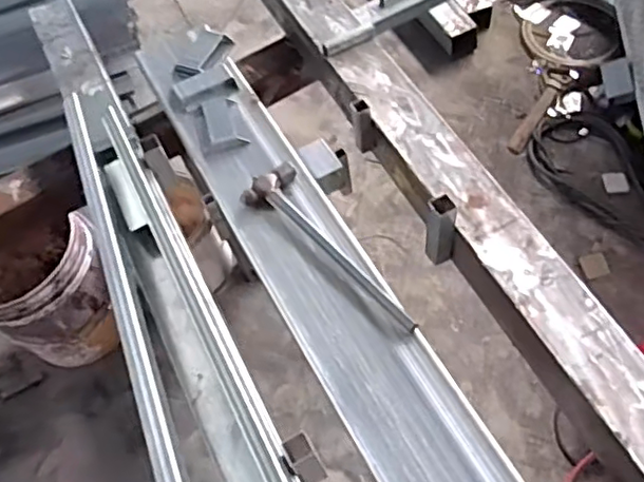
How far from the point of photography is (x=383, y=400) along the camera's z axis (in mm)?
840

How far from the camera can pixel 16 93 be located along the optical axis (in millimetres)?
2281

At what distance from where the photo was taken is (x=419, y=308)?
164.8 centimetres

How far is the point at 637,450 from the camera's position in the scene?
0.718m

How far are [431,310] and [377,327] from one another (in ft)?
2.597

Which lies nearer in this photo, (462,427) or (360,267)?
(462,427)

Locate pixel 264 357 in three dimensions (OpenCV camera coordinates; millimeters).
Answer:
(-134, 287, 1665)

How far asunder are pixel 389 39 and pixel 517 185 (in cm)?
70.2

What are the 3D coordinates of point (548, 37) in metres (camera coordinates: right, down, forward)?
(0.753, -0.676, 2.039)

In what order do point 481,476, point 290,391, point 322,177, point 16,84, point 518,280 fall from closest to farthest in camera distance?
1. point 481,476
2. point 518,280
3. point 322,177
4. point 290,391
5. point 16,84

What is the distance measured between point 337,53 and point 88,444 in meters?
1.129

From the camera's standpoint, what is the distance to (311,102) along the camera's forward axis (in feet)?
6.930

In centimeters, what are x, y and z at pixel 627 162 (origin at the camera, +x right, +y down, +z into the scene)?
(88.3, -22.5, 176.2)

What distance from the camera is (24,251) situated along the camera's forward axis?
170.7 centimetres

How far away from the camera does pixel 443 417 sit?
812mm

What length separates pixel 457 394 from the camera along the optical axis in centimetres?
82.9

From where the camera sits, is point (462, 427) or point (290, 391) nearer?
point (462, 427)

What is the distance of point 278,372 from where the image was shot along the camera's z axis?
163.5 centimetres

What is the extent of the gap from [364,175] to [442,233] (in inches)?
40.15

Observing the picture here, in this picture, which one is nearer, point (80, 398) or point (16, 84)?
point (80, 398)

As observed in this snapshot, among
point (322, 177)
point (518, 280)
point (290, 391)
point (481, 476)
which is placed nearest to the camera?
point (481, 476)

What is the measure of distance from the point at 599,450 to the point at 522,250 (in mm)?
272

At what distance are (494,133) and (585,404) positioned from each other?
4.111ft
